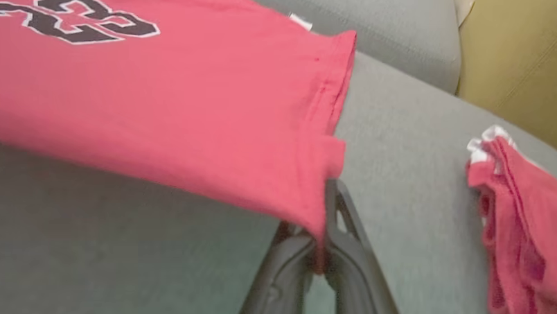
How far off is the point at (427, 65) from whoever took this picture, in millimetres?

The point at (427, 65) has a depth from the camera of 529 millimetres.

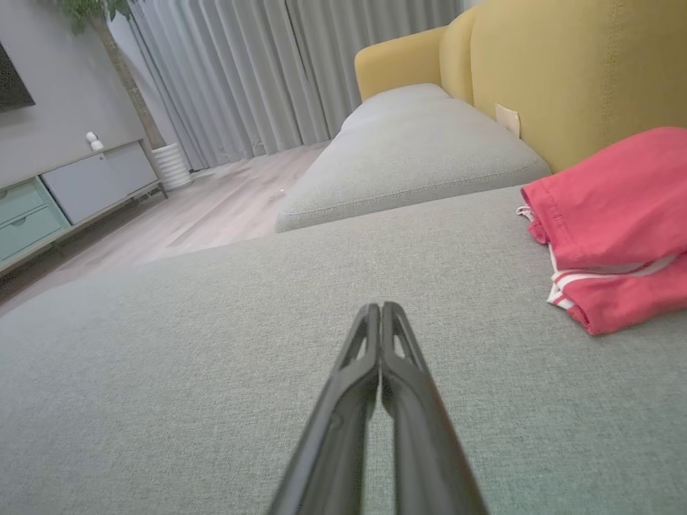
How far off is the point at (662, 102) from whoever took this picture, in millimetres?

The point at (662, 102) has a depth from the camera of 460 millimetres.

